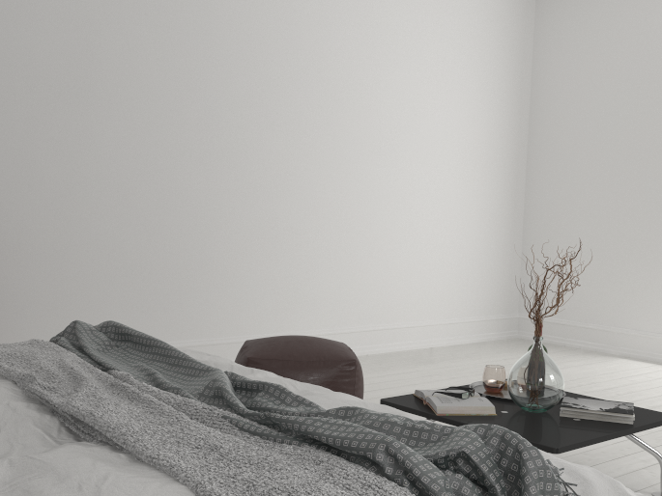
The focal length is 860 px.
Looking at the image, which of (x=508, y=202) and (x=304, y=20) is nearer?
(x=304, y=20)

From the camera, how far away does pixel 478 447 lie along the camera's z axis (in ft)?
5.42

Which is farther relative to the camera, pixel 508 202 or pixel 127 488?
pixel 508 202

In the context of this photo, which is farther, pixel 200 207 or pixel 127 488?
pixel 200 207

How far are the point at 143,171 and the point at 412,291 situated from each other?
2440 millimetres

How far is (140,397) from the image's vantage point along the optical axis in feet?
6.79

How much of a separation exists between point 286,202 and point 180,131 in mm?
912

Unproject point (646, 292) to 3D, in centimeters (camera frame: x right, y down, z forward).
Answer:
(240, 34, 654)

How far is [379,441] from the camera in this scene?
1.58 metres

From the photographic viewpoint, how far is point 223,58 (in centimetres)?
527

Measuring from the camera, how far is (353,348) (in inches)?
241

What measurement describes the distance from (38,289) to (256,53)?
201 cm

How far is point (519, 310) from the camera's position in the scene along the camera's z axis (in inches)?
292

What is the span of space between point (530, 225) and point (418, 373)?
2.32 metres

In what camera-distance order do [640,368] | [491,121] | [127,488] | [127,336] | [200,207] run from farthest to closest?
[491,121]
[640,368]
[200,207]
[127,336]
[127,488]

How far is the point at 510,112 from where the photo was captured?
717 cm

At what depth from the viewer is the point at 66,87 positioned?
462 cm

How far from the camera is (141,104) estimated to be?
4.92 meters

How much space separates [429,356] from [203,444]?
4649 millimetres

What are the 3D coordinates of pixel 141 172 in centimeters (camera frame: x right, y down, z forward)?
(-109, -44, 495)

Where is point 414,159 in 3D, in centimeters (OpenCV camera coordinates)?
(62, -66, 644)

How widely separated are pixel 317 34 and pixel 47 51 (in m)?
1.90

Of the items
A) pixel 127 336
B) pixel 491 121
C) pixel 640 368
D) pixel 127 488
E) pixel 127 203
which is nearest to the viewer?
pixel 127 488
